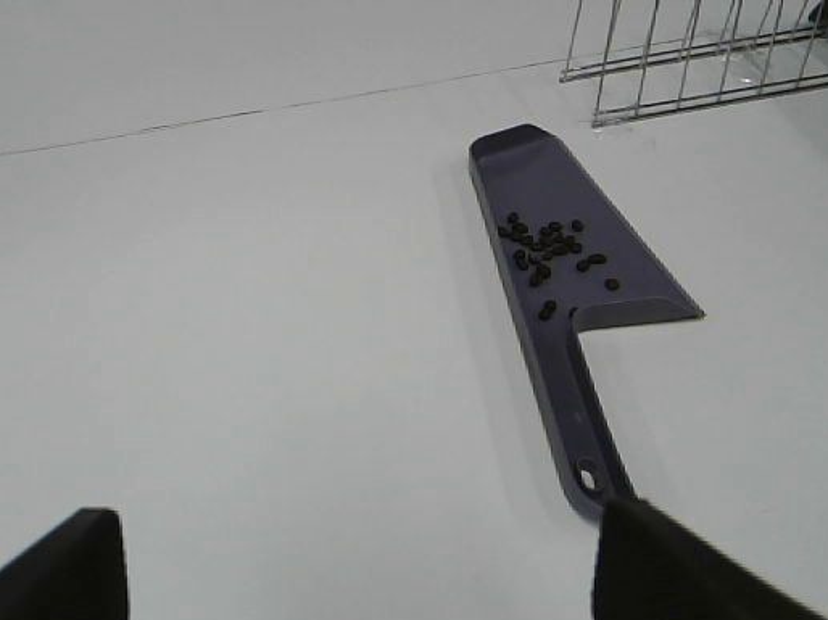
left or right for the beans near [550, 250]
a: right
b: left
a: right
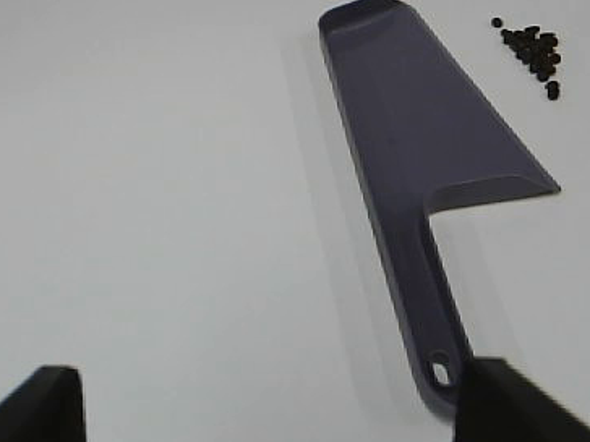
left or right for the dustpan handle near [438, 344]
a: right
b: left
a: right
